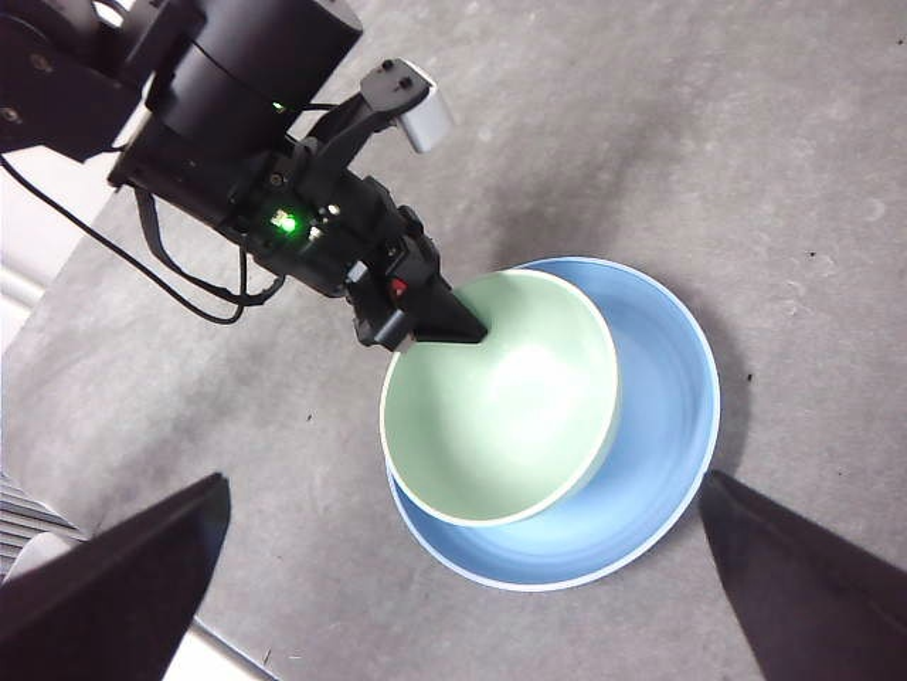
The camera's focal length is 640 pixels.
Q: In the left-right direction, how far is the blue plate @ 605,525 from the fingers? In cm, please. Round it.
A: 7 cm to the right
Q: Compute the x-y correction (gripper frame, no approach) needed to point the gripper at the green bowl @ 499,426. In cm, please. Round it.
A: 2 cm to the right, 11 cm down
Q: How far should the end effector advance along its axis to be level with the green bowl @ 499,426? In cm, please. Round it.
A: 23 cm
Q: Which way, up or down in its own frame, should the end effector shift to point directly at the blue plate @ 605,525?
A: down
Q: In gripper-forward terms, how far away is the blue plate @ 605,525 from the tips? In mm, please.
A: 171 mm
